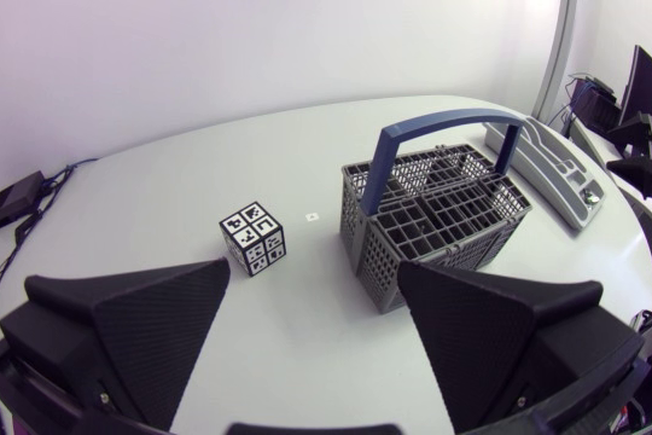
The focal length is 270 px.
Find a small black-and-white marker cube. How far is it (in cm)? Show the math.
Location: (250, 228)
Edges: (237, 211), (272, 263)
Size in the image = √((272 − 237)² + (263 − 211)²) = 63 px
Actual size ≈ 8.1 cm
Distance = focal length × actual size ÷ size in the image = 270 × 8.1 ÷ 63 = 34.7 cm
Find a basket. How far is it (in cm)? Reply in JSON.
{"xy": [436, 207], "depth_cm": 27.8}
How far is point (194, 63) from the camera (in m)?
0.537
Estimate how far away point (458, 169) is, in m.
0.319
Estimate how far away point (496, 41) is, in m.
0.747
